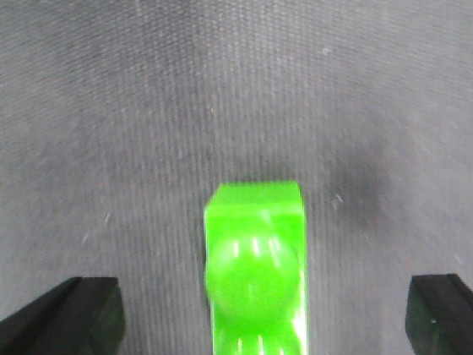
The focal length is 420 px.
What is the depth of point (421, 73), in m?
0.138
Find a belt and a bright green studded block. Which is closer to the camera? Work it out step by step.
Belt: at (253, 101), depth ~ 14.3 cm
Bright green studded block: at (256, 296), depth ~ 11.9 cm
Comparison: 11.9 < 14.3
Closer to the camera: bright green studded block
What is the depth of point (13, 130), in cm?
15.3
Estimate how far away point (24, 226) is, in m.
0.162
